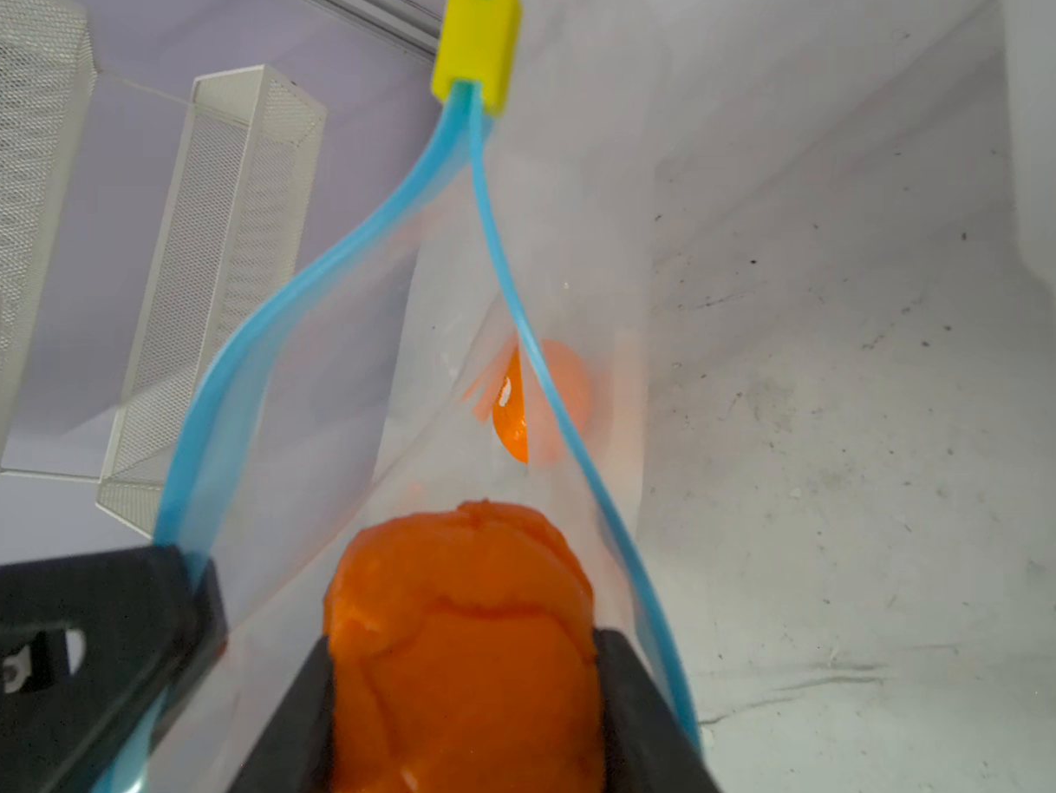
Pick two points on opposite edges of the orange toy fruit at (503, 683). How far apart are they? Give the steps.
Real size ≈ 3.5 cm
Endpoints: (335, 683), (597, 683)
Size in the image = 597 - 335 = 262 px
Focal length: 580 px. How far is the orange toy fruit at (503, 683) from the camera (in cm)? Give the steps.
Depth = focal length * real size / size in the image = 580 * 3.5 / 262 = 7.7 cm
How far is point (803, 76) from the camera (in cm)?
24.9
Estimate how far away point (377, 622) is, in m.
0.08
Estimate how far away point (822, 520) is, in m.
0.21
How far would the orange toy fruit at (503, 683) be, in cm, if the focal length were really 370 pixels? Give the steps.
Depth = focal length * real size / size in the image = 370 * 3.5 / 262 = 4.9 cm
